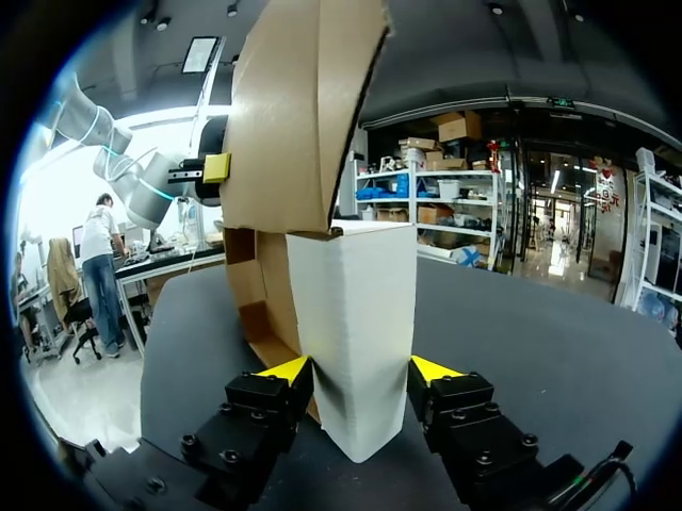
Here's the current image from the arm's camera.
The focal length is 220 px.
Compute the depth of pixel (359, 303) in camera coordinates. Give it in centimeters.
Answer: approx. 7.7 centimeters
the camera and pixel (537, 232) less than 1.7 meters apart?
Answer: no
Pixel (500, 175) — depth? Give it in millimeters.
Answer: approx. 2043 millimeters
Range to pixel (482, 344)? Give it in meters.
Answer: approx. 0.228 meters
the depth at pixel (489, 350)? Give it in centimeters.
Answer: approx. 21.4 centimeters
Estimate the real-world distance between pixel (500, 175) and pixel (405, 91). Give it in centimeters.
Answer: approx. 178.5 centimeters
